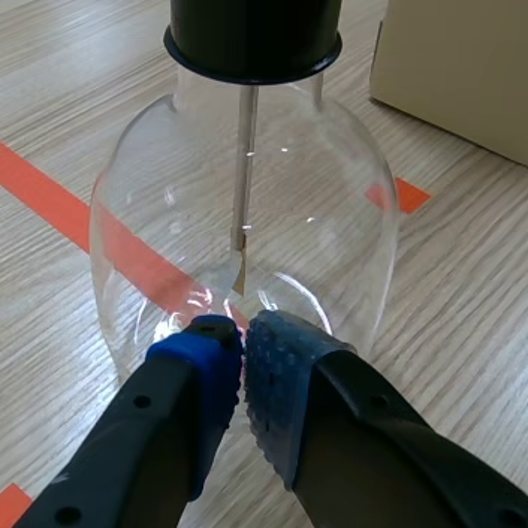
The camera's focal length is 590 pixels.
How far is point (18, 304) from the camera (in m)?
0.24
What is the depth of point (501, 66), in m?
0.27
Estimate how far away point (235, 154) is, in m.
0.14
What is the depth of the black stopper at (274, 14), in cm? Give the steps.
True span ≈ 3.5 cm
Edges: (171, 14), (338, 14)
Span in pixels = 338 − 171 = 167 px
Distance from the camera = focal length × true span ÷ span in pixels = 590 × 3.5 ÷ 167 = 12.4 cm
